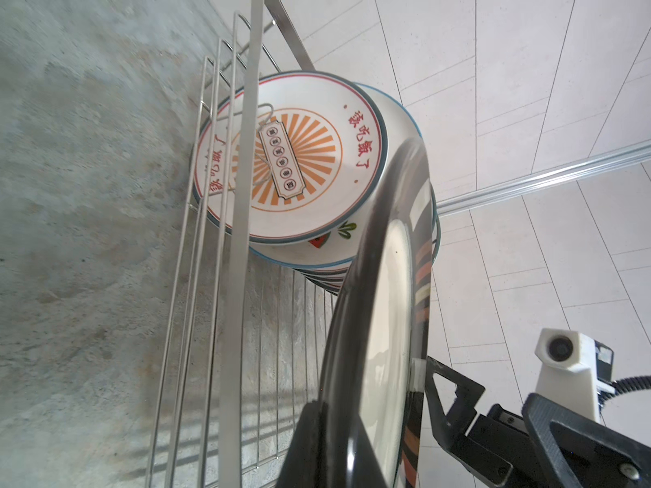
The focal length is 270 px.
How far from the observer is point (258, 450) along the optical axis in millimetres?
261

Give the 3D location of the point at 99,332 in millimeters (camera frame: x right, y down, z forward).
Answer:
(-145, 53, 171)

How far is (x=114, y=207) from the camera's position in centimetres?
19.9

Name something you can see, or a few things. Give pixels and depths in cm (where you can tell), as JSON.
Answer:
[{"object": "watermelon plate", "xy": [318, 243]}, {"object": "sunburst plate", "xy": [303, 166], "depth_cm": 25.4}]

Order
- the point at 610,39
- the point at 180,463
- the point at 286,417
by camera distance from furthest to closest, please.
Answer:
1. the point at 610,39
2. the point at 286,417
3. the point at 180,463

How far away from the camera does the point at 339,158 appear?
25.4 centimetres

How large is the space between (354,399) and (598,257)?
85.8cm

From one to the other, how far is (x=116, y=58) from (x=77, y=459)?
27.1cm

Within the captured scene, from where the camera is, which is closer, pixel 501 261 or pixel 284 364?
pixel 284 364

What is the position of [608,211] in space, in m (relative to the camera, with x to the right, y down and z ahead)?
(0.688, -0.073, 0.670)

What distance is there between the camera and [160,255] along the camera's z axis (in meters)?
0.221

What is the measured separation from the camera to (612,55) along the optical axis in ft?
1.625

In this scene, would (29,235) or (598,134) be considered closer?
(29,235)

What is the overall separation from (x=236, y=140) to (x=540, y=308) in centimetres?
76.2

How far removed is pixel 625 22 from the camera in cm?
45.4

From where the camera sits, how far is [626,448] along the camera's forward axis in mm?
152

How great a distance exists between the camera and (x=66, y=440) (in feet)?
0.472

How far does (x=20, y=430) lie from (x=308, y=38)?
529mm
